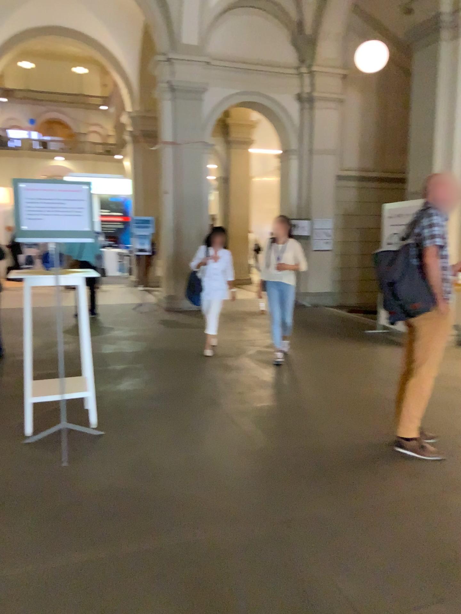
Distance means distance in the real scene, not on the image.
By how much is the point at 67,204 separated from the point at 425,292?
2.37 meters

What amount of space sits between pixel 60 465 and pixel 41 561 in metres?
0.98

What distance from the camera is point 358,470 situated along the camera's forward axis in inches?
125

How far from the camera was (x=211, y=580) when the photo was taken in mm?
2172

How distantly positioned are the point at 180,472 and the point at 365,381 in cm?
249

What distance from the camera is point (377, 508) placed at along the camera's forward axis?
8.98 feet

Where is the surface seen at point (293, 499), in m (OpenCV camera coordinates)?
(0.34, 1.08, 2.83)

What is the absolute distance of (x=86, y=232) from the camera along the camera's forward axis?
3393mm

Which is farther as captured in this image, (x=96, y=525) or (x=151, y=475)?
(x=151, y=475)

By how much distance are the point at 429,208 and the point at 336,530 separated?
2105mm

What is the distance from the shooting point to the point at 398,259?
3.19 m

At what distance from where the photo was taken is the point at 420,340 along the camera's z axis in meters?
3.36

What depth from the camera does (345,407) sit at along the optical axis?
4.28m

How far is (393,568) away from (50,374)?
329 cm

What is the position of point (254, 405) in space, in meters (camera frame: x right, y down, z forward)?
(0.20, 0.86, 4.36)

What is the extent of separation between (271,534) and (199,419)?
160 centimetres

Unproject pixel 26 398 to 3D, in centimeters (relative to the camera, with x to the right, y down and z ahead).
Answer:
(-146, 66, 362)

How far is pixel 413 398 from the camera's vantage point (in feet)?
11.3

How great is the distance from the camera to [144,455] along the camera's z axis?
133 inches
